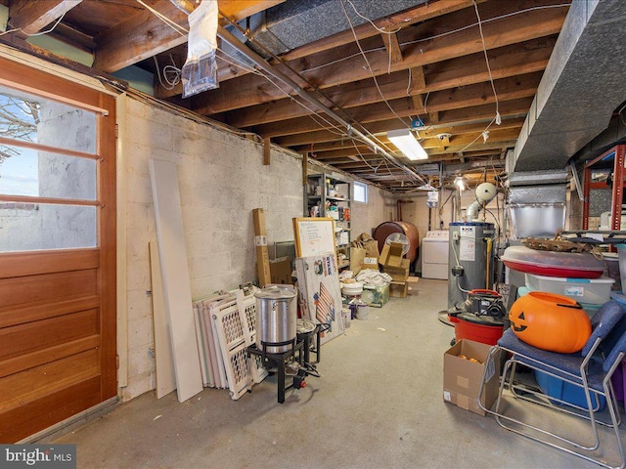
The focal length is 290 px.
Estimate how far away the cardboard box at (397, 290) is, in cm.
513.3
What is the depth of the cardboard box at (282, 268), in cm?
354.7
